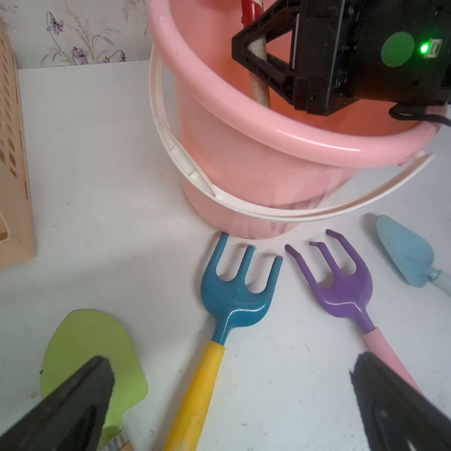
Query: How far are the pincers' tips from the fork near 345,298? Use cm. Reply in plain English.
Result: Measured from the fingertips, the fork near 345,298 is 21.3 centimetres away.
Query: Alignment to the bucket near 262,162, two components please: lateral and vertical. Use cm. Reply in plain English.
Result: To line the gripper up with the bucket, it should move 1.8 centimetres right and 4.7 centimetres up.
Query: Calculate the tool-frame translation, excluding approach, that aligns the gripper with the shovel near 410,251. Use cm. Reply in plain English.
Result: In the gripper frame, pointing the fingers straight at the shovel near 410,251 calls for a shift of 22.6 centimetres right and 8.9 centimetres down.
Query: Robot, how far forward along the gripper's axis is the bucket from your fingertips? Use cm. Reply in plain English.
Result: Moving straight along its axis, the tool tip reaches the level of the bucket after 10.0 centimetres.
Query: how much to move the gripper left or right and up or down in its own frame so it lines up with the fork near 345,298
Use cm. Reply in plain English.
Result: In the gripper's frame, pointing the fingers straight at the fork near 345,298 calls for a shift of 11.9 centimetres right and 10.1 centimetres down.
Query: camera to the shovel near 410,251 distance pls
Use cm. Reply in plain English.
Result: The shovel near 410,251 has a depth from the camera of 32.5 centimetres.
